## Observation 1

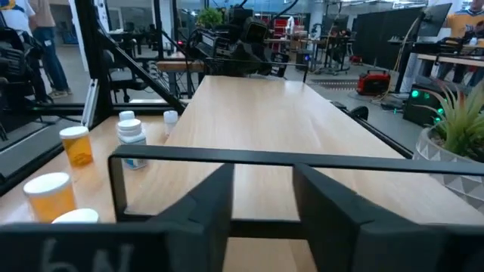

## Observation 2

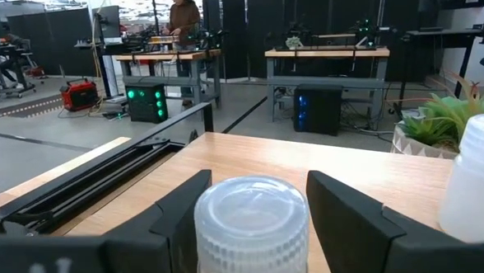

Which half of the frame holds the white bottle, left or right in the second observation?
Right.
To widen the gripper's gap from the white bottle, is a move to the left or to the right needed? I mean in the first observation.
Right.
